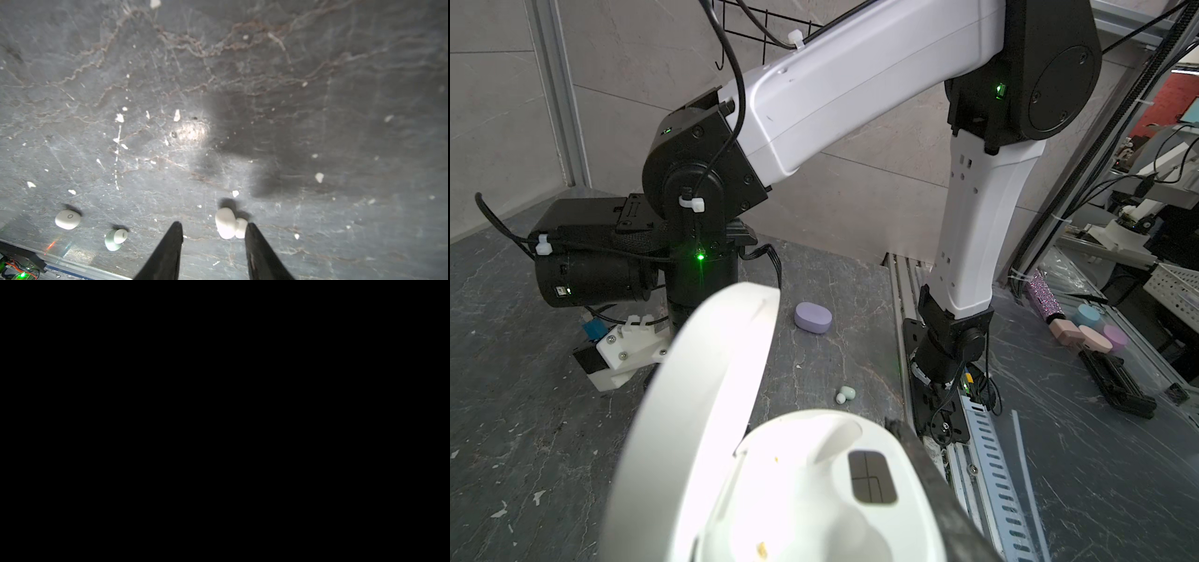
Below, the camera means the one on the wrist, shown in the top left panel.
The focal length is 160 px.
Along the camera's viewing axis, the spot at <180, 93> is 7.9 centimetres out.
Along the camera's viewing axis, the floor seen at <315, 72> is 6.3 centimetres out.
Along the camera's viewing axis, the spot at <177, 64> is 7.2 centimetres out.
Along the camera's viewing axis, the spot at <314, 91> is 6.7 centimetres out.
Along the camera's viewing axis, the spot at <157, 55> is 7.2 centimetres out.
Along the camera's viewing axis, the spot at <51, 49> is 8.1 centimetres out.
